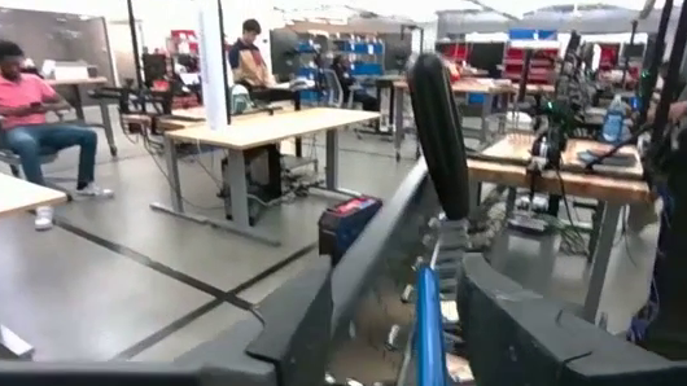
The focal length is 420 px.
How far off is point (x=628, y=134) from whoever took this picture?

I'd say 89.4 in.

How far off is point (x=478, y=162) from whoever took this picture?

I'd say 79.2 in.

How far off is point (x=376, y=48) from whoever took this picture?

I'd say 218.2 in.

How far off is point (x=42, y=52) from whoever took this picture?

I'd say 202.1 in.

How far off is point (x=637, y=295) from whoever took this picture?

I'd say 92.7 in.

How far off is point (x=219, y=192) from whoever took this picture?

I'd say 158.2 in.

